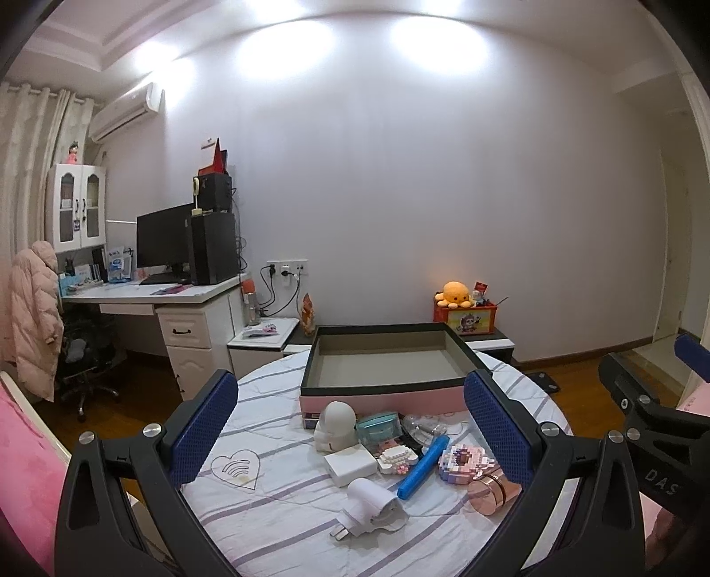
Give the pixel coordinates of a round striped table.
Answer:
(275,501)

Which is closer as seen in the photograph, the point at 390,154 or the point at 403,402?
the point at 403,402

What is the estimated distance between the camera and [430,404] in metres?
0.354

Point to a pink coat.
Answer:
[33,310]

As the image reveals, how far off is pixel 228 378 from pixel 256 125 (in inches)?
68.24

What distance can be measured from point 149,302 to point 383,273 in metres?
1.261

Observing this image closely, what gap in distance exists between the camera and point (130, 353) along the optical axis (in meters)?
1.862

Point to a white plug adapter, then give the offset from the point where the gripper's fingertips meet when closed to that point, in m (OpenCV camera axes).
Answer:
(372,504), offset (0.021, 0.144, 0.049)

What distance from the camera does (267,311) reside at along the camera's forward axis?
162.2cm

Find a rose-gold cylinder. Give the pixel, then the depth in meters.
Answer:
(493, 486), 0.181 meters

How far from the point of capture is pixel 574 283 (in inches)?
57.25

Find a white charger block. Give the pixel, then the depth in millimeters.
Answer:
(350,464), 256 millimeters

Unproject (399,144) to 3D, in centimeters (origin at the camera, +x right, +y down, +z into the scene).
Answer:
(28.8, -83.2, 136.5)

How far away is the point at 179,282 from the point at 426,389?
4.720 ft

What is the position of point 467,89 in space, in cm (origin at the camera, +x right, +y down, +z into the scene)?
(74.2, -126.4, 123.7)

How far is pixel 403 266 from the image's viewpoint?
4.992 ft

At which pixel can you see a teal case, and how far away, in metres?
(377, 427), 0.297 metres

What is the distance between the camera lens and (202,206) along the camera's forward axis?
1.222m

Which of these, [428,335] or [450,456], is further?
[428,335]

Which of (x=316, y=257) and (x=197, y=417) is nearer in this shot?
(x=197, y=417)

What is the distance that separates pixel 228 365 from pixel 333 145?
4.321ft

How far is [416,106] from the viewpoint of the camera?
1300 mm

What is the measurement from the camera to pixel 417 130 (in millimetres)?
1338
